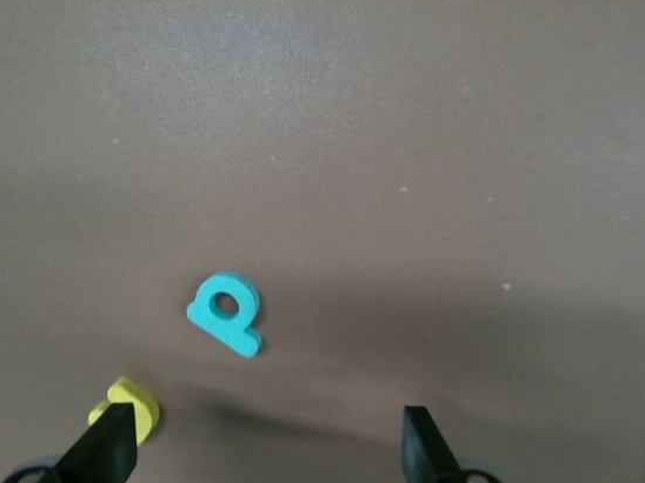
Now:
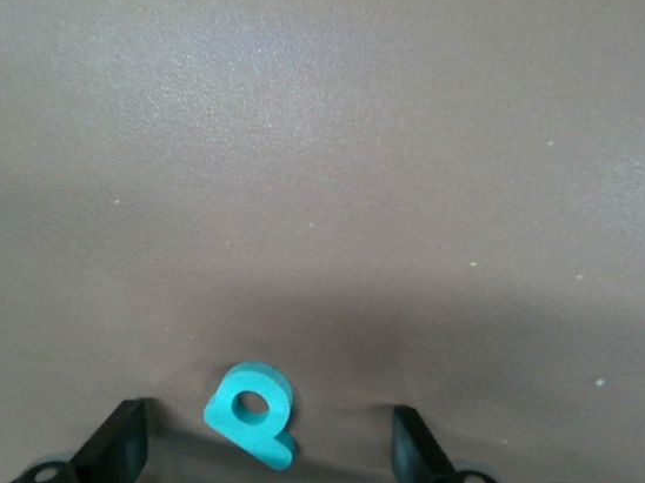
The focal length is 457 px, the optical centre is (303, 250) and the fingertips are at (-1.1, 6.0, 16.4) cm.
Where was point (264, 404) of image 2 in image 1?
[236, 306]
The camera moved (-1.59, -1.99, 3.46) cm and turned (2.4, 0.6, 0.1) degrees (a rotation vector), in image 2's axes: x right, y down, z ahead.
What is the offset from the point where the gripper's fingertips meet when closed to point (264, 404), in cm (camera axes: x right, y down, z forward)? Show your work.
Match in image 1: (236, 306)
Lens distortion: small
Without the rotation = (236, 306) rotated by (-2.4, -0.6, -0.1) degrees = (231, 326)
Parallax in y = 326 - 404 = -78 px
Pixels from centre = 326 - 250 = 76 px
Depth = (focal length * move down - pixels from centre * move ahead) / parallax = (457 * (-1.99) - 76 * 3.46) / (-78) = (-909.43 - 262.96) / (-78) = -1172.39 / (-78) = 15.0 cm
Right of the camera = (x - centre x) * depth / focal length = (264 - 303) * 15.0 / 457 = -1.3 cm
Down from the camera = (y - centre y) * depth / focal length = (404 - 250) * 15.0 / 457 = 5.1 cm
Offset = (right, down, depth) - fingertips = (-1.3, 5.1, 15.0) - (-1.1, 6.0, 16.4) = (-0.2, -0.9, -1.4) cm
If I closed now, would that point be between the fingertips? maybe
